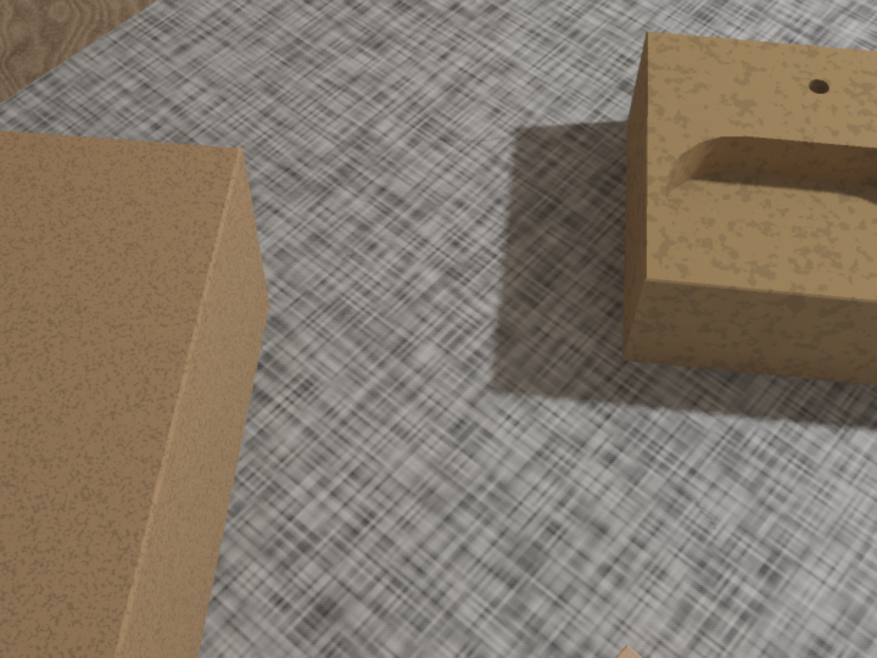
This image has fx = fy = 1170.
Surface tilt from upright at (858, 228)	90 deg
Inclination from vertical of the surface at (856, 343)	0 deg
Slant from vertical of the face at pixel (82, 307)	90 deg
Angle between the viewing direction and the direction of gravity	34 deg
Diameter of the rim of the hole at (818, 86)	0.6 cm
